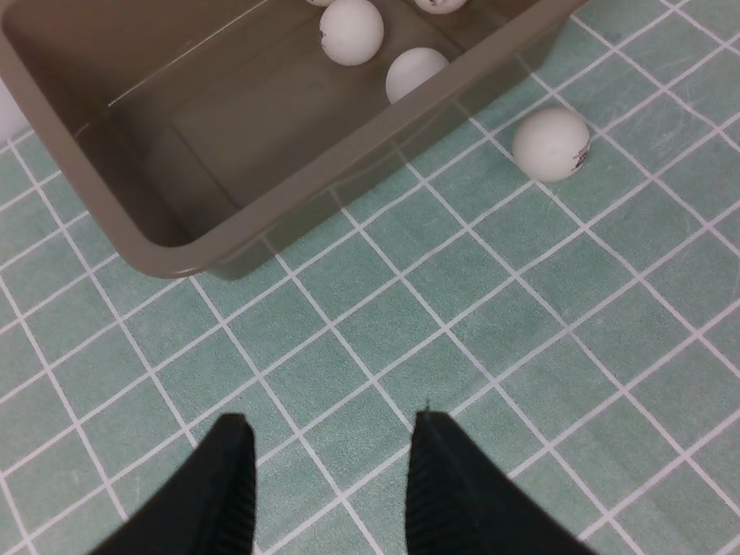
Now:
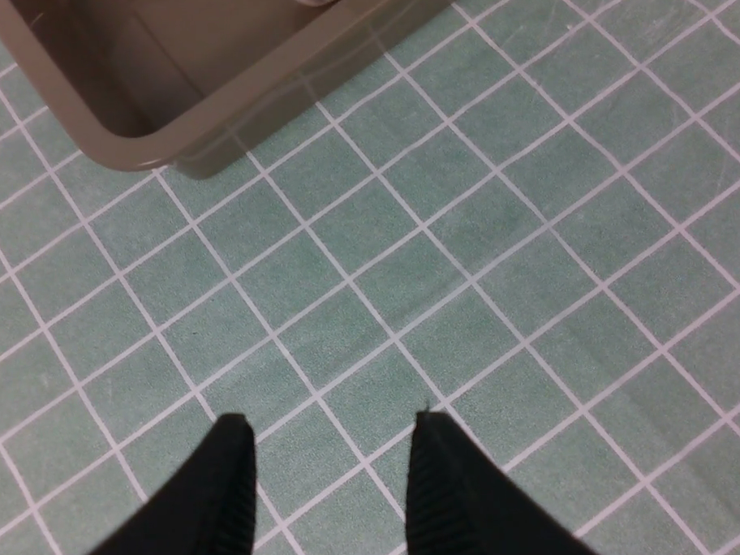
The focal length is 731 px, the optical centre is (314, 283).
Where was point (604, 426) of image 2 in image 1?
[629, 533]
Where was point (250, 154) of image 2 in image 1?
[278, 256]
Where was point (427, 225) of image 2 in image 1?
[449, 327]
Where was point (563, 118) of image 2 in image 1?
[579, 226]
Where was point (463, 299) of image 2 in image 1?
[486, 401]
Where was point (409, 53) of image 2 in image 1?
[429, 164]
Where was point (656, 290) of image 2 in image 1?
[676, 395]
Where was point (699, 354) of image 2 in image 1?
[723, 460]
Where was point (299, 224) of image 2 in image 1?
[325, 324]
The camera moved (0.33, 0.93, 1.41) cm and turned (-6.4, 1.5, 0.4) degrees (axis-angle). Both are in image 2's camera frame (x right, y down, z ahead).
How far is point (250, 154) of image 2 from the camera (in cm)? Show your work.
In image 1: (278, 256)
Lens distortion: small
Without the rotation = (278, 256) rotated by (6.4, -1.5, -0.4) degrees = (258, 174)
Shift in y = 174 − 154 = 20 px
Pixels from centre = 174 − 283 = -109 px
Depth = (focal length × move down − pixels from centre × move ahead) ÷ shift = (731 × 0.93 − (-109) × 1.41) ÷ 20 = (679.83 − (-153.69)) ÷ 20 = 833.52 ÷ 20 = 41.7 cm
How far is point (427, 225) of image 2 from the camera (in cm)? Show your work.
In image 1: (449, 327)
Lens distortion: small
Without the rotation = (449, 327) rotated by (6.4, -1.5, -0.4) degrees = (429, 244)
Shift in y = 244 − 225 = 19 px
Pixels from centre = 244 − 283 = -39 px
Depth = (focal length × move down − pixels from centre × move ahead) ÷ shift = (731 × 0.93 − (-39) × 1.41) ÷ 19 = (679.83 − (-54.99)) ÷ 19 = 734.82 ÷ 19 = 38.7 cm
